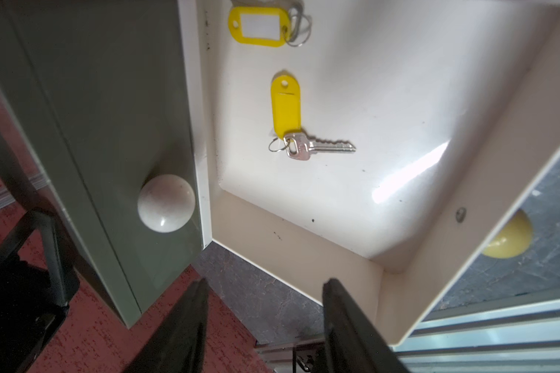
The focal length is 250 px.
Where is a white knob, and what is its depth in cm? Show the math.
Location: (166, 197)
Endpoints: (137, 203), (195, 203)
Size in the image = 195 - 137 = 58 px
Actual size ≈ 2.9 cm
Depth = focal length × actual size / size in the image = 250 × 2.9 / 58 = 12.5 cm
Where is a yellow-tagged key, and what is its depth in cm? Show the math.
Location: (284, 86)
Endpoints: (283, 74), (288, 132)
Size in the image = √((288 - 283)² + (132 - 74)²) = 58 px
Actual size ≈ 4.1 cm
Depth = focal length × actual size / size in the image = 250 × 4.1 / 58 = 17.7 cm
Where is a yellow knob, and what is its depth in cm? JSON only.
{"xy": [510, 243], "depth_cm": 11.9}
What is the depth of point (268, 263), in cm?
21.1
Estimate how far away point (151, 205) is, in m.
0.125
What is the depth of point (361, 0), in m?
0.133
